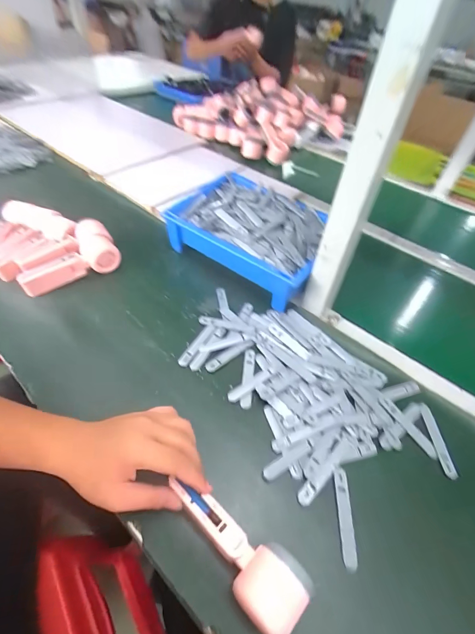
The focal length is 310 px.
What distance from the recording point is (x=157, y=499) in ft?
1.03

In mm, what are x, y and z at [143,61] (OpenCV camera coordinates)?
(-540, -1468, 1762)

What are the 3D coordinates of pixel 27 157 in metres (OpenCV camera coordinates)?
(-0.588, -0.445, 0.858)

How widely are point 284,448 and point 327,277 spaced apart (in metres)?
0.27

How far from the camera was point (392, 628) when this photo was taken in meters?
0.30

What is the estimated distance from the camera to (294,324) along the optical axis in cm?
52.6

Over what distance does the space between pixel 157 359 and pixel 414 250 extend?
0.66m

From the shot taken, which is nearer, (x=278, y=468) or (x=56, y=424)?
(x=56, y=424)

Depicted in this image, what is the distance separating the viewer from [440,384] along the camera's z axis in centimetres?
47.5

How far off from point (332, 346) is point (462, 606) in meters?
0.32

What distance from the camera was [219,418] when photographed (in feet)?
1.37

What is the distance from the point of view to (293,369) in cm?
46.7

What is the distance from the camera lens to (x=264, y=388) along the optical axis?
0.44m

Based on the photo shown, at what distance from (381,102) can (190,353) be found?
15.47 inches

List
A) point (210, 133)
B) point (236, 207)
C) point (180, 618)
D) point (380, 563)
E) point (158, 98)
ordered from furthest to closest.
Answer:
point (158, 98), point (210, 133), point (236, 207), point (180, 618), point (380, 563)

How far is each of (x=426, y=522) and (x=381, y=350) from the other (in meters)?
0.24

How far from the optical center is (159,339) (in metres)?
0.50

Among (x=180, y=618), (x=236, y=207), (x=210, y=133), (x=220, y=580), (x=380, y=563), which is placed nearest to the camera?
(x=220, y=580)

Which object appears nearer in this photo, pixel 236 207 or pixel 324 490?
pixel 324 490

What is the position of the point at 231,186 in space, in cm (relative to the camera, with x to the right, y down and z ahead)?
(-1.4, -28.1, 65.9)

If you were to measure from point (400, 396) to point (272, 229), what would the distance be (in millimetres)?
350

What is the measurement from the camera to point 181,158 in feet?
3.11
